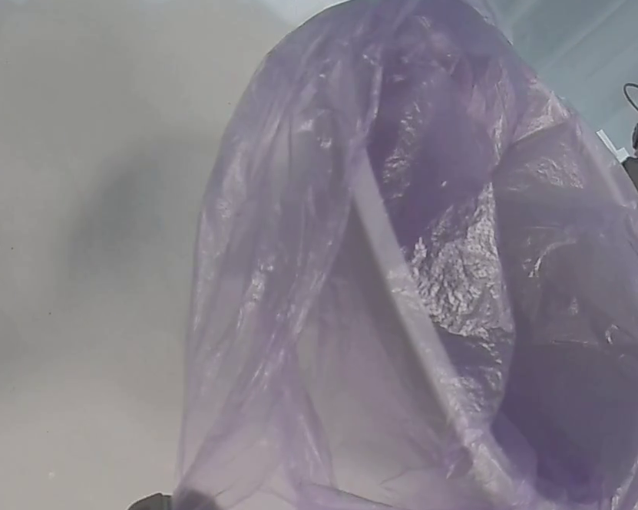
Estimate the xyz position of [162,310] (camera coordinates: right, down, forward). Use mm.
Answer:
(-122, 44, 297)

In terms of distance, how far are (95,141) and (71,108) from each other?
0.048 metres

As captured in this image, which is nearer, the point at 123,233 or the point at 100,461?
the point at 100,461

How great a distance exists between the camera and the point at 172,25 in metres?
0.444

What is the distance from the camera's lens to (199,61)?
17.18 inches

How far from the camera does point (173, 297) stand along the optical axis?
30.7 cm

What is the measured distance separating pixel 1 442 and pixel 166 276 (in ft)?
0.603

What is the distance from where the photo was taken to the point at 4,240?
24.4 cm

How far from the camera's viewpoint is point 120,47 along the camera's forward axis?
387 mm

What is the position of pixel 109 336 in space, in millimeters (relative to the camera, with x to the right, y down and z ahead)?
(-154, 61, 265)

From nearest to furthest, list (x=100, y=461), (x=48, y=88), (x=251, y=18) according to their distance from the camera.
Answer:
(x=100, y=461) < (x=48, y=88) < (x=251, y=18)

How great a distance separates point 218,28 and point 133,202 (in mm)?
304

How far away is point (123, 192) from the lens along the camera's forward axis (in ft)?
1.045

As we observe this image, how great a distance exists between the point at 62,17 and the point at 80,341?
39.1cm

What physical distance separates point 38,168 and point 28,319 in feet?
0.460

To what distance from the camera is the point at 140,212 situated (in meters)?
0.320

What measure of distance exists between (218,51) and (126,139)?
0.642ft

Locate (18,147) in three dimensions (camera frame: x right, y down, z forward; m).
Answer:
(-0.255, -0.105, 0.279)

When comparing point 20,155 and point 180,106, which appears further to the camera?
point 180,106

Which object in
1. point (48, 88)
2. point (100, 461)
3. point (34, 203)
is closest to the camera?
point (100, 461)

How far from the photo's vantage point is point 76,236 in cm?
28.0

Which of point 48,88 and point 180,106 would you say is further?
point 180,106

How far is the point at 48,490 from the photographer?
197mm
